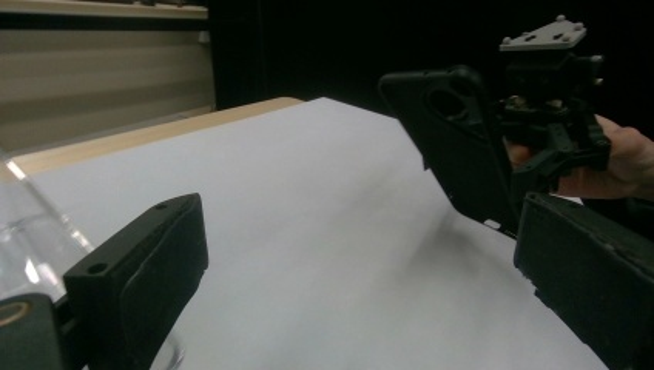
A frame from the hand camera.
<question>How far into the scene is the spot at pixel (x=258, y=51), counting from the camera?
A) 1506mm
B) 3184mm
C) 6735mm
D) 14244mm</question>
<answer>A</answer>
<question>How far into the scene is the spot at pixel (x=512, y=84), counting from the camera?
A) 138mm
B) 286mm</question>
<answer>B</answer>
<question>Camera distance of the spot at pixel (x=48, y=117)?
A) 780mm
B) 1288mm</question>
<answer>B</answer>
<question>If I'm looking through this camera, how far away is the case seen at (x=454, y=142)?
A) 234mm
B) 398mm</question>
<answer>A</answer>
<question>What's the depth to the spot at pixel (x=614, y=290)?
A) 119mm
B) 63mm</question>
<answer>B</answer>
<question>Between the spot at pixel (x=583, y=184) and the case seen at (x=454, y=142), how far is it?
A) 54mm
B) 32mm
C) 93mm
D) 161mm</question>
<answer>D</answer>
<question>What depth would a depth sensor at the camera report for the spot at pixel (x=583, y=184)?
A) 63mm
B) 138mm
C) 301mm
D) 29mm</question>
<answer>C</answer>
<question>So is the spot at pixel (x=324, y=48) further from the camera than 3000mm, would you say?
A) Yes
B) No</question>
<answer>B</answer>
